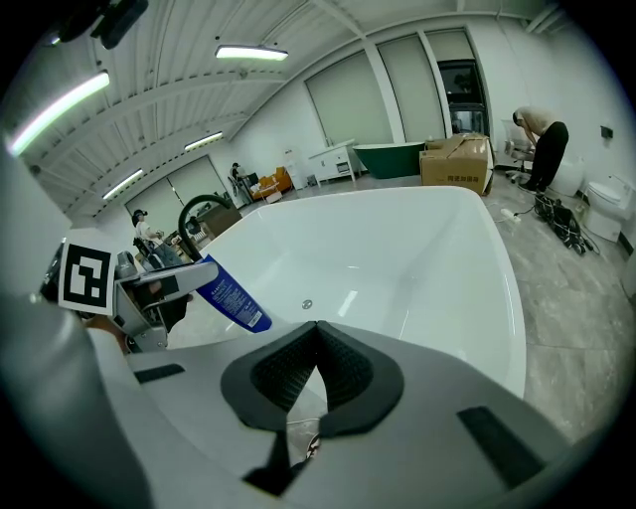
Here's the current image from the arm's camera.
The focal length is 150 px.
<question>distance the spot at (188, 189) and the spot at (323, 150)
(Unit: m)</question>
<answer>About 5.049 metres, straight-line.</answer>
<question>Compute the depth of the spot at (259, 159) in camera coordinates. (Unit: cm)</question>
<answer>454.4 centimetres, roughly.</answer>
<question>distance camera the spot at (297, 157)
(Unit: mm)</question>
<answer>3785 millimetres from the camera.</answer>
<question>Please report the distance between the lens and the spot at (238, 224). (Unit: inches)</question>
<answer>Around 43.3 inches.</answer>
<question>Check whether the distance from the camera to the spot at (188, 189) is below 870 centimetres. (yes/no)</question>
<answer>Yes.</answer>
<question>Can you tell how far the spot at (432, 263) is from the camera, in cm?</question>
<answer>Close to 58.8 centimetres.</answer>
